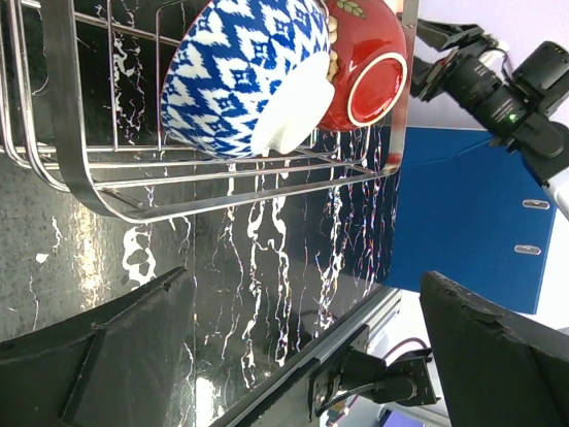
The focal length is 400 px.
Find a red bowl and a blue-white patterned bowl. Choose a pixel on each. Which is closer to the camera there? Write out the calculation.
Red bowl: at (368, 83), depth ≈ 28.8 cm
Blue-white patterned bowl: at (244, 80), depth ≈ 18.9 cm
Depths: 18.9 < 28.8
Closer: blue-white patterned bowl
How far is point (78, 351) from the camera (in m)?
0.07
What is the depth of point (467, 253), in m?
0.73
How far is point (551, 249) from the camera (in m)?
0.75
